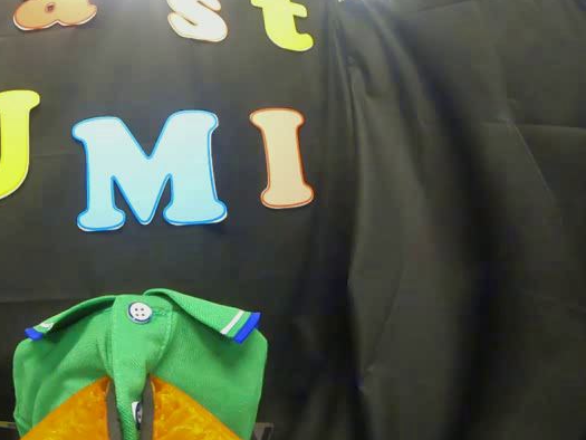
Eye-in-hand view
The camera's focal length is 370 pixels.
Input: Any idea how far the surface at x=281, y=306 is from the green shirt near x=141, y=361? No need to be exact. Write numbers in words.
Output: ninety-one centimetres
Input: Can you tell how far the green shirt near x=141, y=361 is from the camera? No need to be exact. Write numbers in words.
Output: thirteen centimetres
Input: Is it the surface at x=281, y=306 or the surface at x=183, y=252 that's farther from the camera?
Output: the surface at x=281, y=306
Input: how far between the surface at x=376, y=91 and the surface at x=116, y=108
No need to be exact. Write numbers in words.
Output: seventy-five centimetres
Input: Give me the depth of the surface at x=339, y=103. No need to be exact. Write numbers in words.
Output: one hundred eight centimetres
